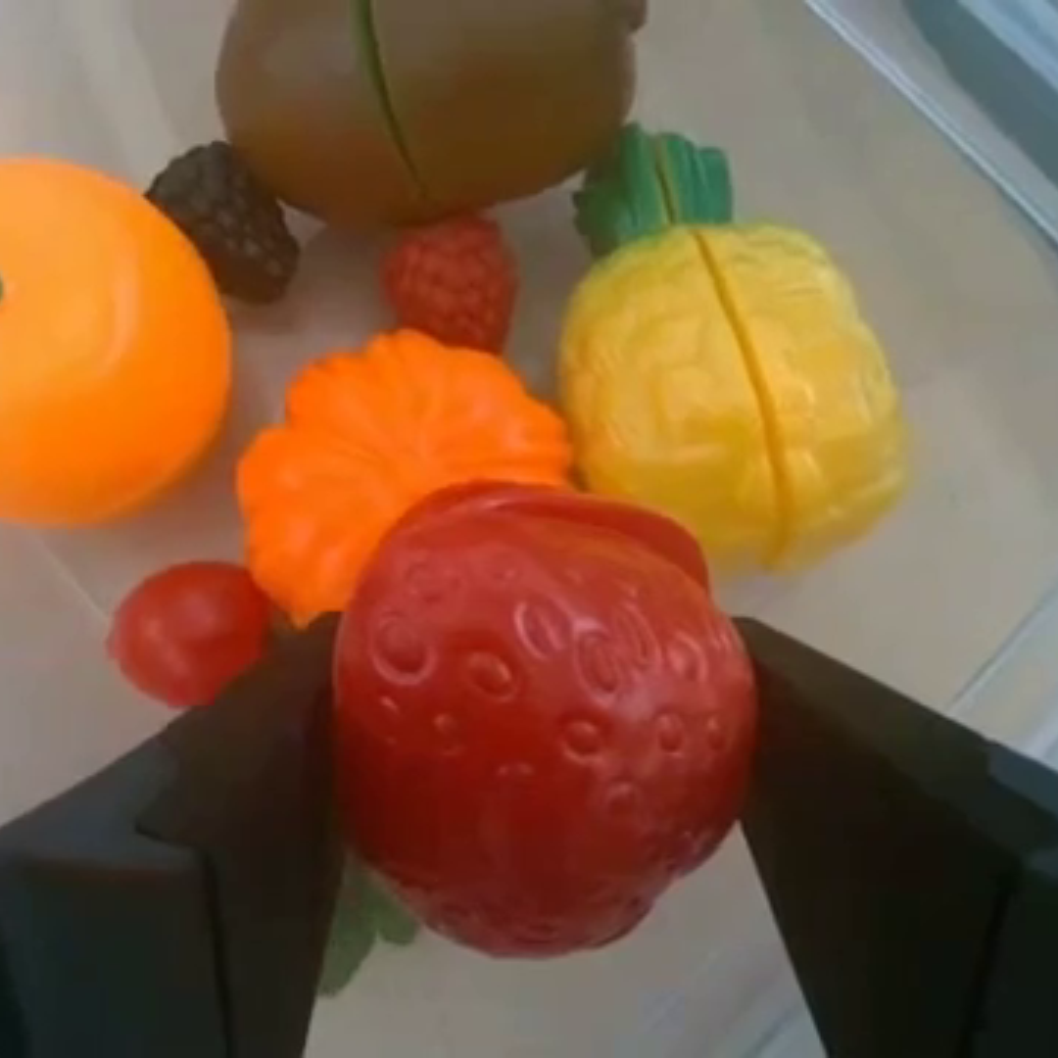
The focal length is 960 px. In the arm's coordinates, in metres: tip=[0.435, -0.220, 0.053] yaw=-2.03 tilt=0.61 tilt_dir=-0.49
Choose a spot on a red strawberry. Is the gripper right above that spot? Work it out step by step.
Red strawberry: at (536, 721)
Spot straight below the gripper: (539, 683)
Error right in the picture ≈ -0.003 m
Error up in the picture ≈ -0.005 m
Picture right, in the arm's axes = (cos(yaw), sin(yaw)) = (cos(-2.03), sin(-2.03)) = (-0.443, -0.896)
Picture up, in the arm's axes = (-sin(yaw), cos(yaw)) = (0.896, -0.443)
Move = error right · picture right + error up · picture up = -0.003 · (-0.443, -0.896) + (-0.005) · (0.896, -0.443) = (-0.003, 0.005) m
Goal = tip + move = (0.435, -0.220) + (-0.003, 0.005) = (0.432, -0.215) m
Distance to move = √((-0.003)² + 0.005²) = 0.006 m
Lined up (within 0.02 m)? 0.006 < 0.02, so yes
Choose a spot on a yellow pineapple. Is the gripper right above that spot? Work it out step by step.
Yellow pineapple: at (730, 383)
Spot straight below the gripper: (539, 683)
Error right in the picture ≈ 0.030 m
Error up in the picture ≈ 0.044 m
Picture right, in the arm's axes = (cos(yaw), sin(yaw)) = (cos(-2.03), sin(-2.03)) = (-0.443, -0.896)
Picture up, in the arm's axes = (-sin(yaw), cos(yaw)) = (0.896, -0.443)
Move = error right · picture right + error up · picture up = 0.030 · (-0.443, -0.896) + 0.044 · (0.896, -0.443) = (0.026, -0.046) m
Goal = tip + move = (0.435, -0.220) + (0.026, -0.046) = (0.461, -0.266) m
Distance to move = √(0.026² + (-0.046)²) = 0.053 m
Lined up (within 0.02 m)? 0.053 ≥ 0.02, so no
